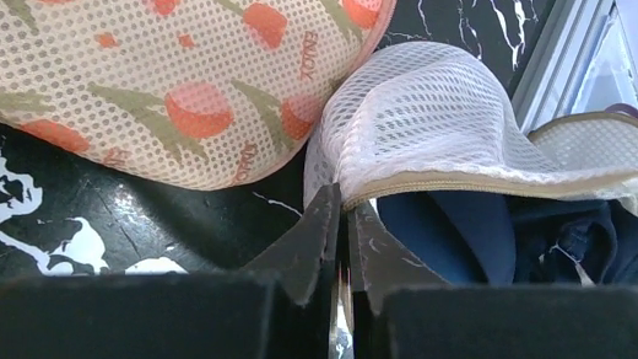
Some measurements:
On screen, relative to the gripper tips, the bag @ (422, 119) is higher.
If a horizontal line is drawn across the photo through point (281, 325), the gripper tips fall above it.
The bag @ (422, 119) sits 4 centimeters from the gripper's fingertips.
